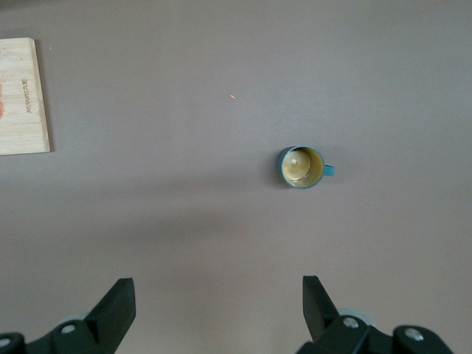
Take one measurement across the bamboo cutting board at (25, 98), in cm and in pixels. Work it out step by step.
Real span ≈ 23.9 cm
Opposite edges: (25, 38), (25, 153)
Apparent span = 153 - 38 = 115 px
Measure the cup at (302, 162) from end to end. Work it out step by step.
Real span ≈ 9.5 cm
Opposite edges: (294, 146), (315, 185)
Apparent span = √((315 - 294)² + (185 - 146)²) = 44 px
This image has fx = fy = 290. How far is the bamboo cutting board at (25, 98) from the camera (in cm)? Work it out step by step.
Depth = focal length × real span / apparent span = 290 × 23.9 / 115 = 60.3 cm
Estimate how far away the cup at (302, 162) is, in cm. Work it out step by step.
Depth = focal length × real span / apparent span = 290 × 9.5 / 44 = 62.6 cm
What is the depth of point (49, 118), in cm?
62.7
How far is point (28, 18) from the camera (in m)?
0.601
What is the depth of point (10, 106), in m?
0.607
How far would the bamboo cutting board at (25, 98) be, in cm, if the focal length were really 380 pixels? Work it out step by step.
Depth = focal length × real span / apparent span = 380 × 23.9 / 115 = 79.0 cm
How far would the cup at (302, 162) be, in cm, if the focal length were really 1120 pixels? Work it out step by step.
Depth = focal length × real span / apparent span = 1120 × 9.5 / 44 = 241.8 cm
